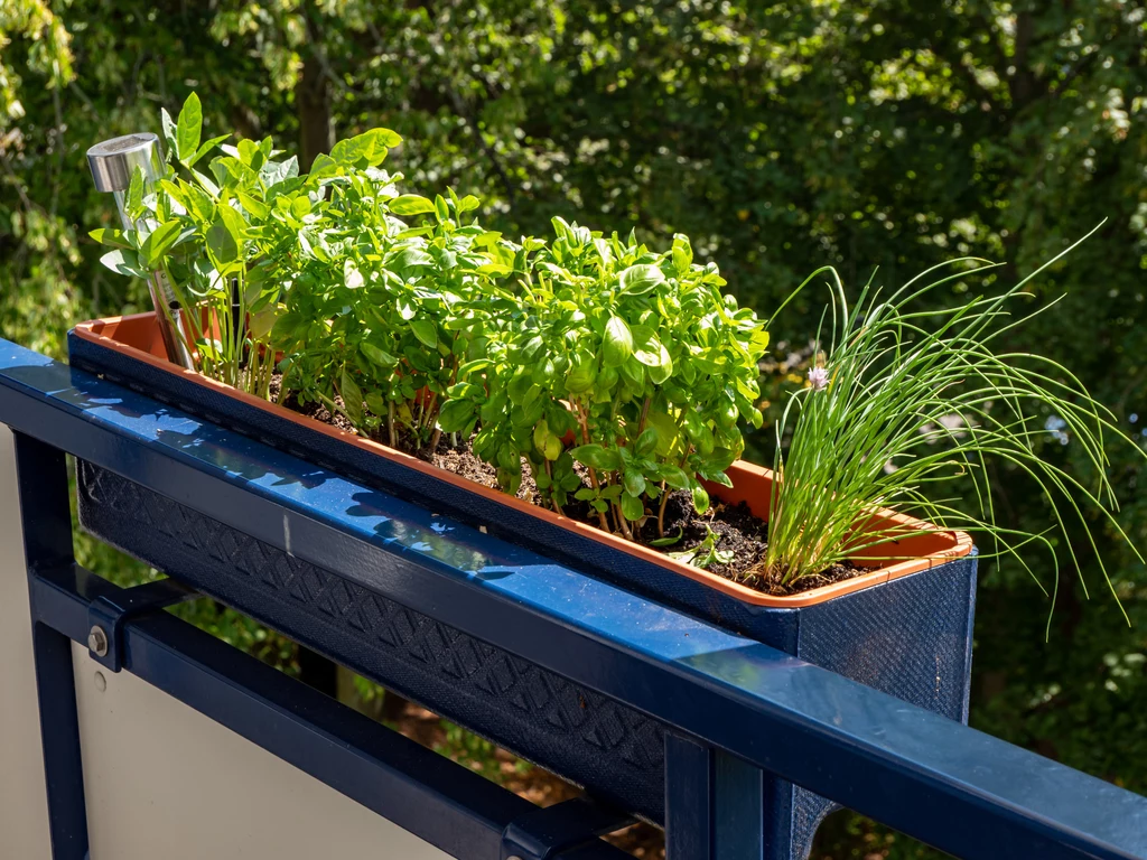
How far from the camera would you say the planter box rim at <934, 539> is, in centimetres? That's 144.7 cm.
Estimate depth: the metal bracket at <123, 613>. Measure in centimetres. I'd estimate 172.3 cm.
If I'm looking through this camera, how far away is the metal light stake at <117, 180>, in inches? Maybe 70.1 in.
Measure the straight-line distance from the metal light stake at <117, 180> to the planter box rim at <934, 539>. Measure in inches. Best guess: 32.1 in.
